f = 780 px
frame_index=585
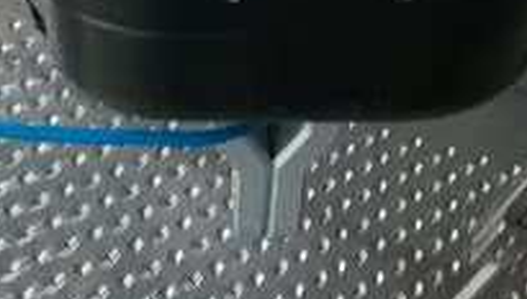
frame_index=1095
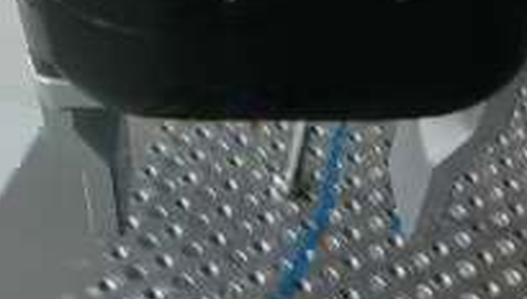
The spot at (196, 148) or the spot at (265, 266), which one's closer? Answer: The nearer one is the spot at (265, 266).
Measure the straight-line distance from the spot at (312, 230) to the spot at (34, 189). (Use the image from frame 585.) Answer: My estimate is 14.0 cm.
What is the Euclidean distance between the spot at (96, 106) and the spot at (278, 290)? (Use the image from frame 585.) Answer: Somewhere around 13.9 cm.
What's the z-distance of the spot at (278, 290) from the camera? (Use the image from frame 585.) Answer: I'd say 37.0 cm.
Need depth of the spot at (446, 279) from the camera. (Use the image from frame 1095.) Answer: The camera is 35.1 cm from the spot at (446, 279).
